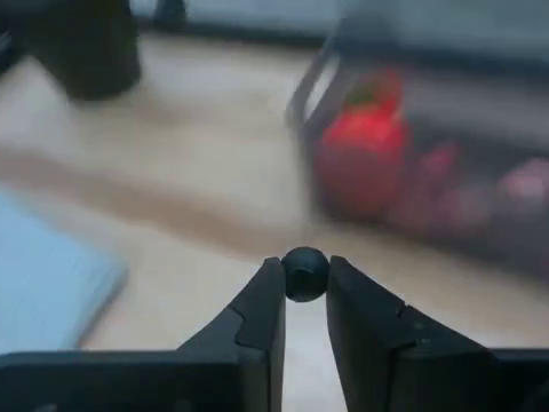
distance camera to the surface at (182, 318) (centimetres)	21.4
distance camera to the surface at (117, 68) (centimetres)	33.0
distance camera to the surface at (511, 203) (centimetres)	17.6
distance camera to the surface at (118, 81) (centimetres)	34.0
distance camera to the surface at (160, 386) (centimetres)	3.6
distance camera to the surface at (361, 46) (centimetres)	26.4
